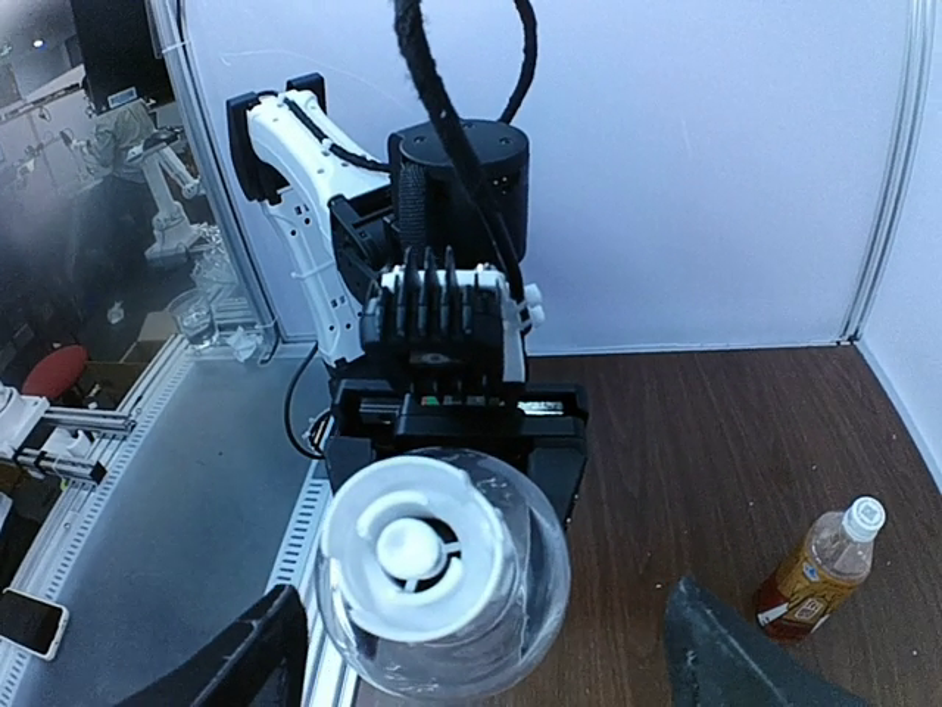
Because of the bottle at pixel 829,566, which side of the frame is the safe lane, right or left?
Answer:
left
Suppose the image is mirrored so that its left and right trade places. Is the bottle at pixel 829,566 then on the right or left side?
Answer:
left
